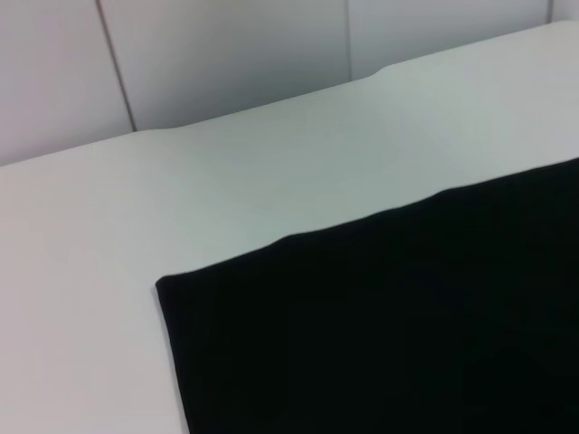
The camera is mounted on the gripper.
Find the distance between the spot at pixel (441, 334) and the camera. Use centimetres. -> Around 37.7 cm.
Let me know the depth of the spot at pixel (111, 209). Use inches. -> Estimated at 23.0 in.
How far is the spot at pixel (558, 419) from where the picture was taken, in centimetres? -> The camera is 30.9 cm from the spot at pixel (558, 419).
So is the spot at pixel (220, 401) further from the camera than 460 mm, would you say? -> no
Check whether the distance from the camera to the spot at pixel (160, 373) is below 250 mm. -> no
